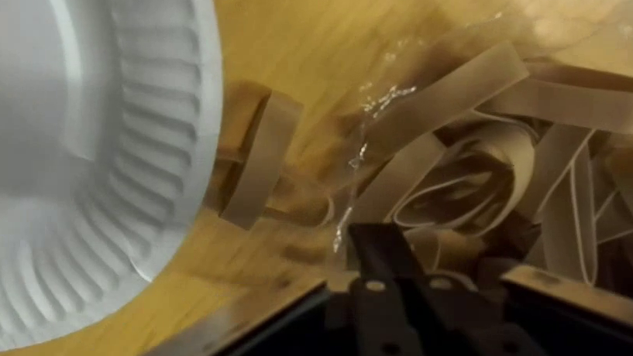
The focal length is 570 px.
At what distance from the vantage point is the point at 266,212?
22.8cm

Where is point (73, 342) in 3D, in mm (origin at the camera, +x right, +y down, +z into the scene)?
(-111, 75, 249)

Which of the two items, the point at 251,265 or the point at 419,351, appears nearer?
the point at 419,351

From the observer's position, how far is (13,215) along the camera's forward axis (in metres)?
0.199

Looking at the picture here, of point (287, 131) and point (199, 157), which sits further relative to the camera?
point (287, 131)

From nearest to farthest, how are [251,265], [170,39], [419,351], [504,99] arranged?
[419,351]
[170,39]
[504,99]
[251,265]

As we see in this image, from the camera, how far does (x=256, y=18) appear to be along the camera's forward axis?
0.632 ft

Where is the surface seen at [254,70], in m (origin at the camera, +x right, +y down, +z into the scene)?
(-0.022, -0.038, 0.201)

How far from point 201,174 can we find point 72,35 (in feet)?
0.195

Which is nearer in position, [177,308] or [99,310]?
[99,310]

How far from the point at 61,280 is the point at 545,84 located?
184mm

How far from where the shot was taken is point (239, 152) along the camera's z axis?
21.2 cm

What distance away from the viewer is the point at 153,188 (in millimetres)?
186

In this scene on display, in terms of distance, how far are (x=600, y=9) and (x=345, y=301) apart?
15.0 centimetres

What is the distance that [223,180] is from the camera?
217mm

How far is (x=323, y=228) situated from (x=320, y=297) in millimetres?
115

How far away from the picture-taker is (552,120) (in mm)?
202

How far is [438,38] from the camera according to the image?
0.206 metres

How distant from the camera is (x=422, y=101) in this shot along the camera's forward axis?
0.625ft

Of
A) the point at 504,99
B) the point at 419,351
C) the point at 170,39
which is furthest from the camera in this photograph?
the point at 504,99

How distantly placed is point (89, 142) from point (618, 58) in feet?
0.641

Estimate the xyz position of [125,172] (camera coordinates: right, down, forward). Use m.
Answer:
(-0.065, -0.002, 0.190)
